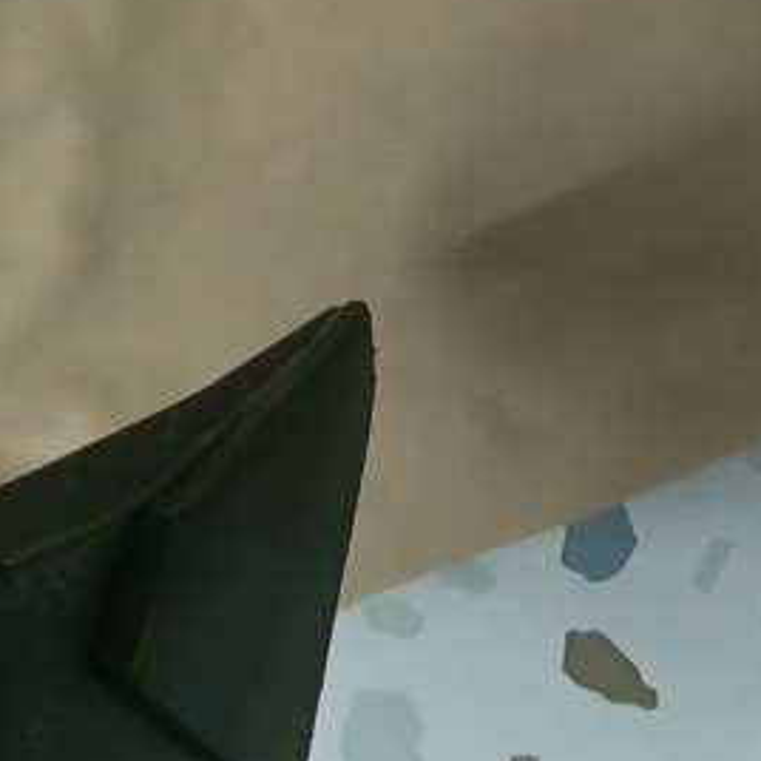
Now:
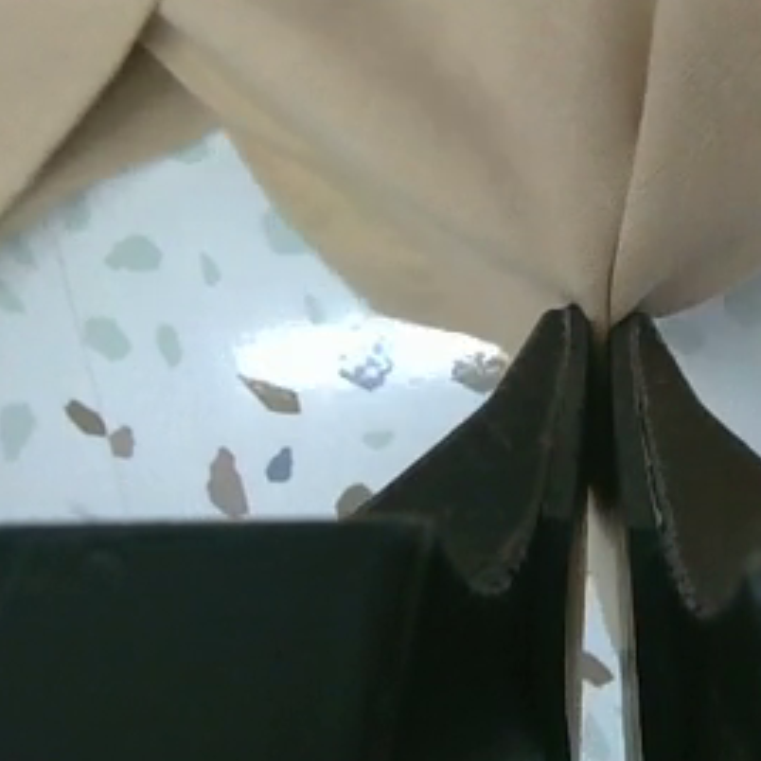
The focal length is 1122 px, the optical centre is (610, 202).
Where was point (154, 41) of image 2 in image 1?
out of view
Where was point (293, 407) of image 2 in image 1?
out of view
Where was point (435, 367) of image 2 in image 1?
hidden
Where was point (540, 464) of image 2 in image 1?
on the gripper
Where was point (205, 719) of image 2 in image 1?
on the gripper
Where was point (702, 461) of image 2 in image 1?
on the gripper
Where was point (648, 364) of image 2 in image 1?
on the gripper
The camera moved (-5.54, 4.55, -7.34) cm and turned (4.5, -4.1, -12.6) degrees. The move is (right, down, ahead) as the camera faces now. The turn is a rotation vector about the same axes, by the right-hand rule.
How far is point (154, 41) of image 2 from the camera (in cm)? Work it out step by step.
Same point in image 1: out of view, so can't triangulate
Depth by eye ≈ 26.4 cm
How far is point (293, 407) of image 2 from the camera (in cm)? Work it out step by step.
Same point in image 1: out of view, so can't triangulate
Depth by eye ≈ 29.1 cm
